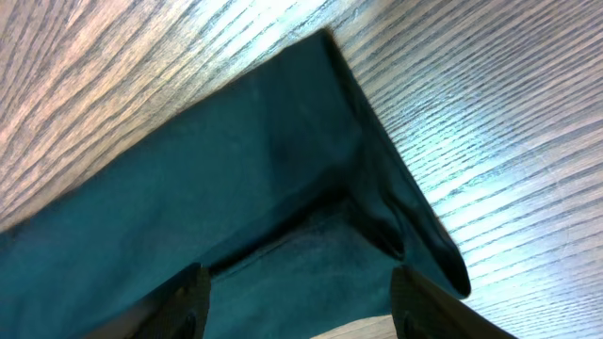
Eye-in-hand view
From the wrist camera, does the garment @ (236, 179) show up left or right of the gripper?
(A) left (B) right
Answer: A
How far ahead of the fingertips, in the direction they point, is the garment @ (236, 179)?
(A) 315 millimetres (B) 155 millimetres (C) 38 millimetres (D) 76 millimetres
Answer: D
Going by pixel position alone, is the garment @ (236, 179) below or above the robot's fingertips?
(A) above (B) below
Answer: A
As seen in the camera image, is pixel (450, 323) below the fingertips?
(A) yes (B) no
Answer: A
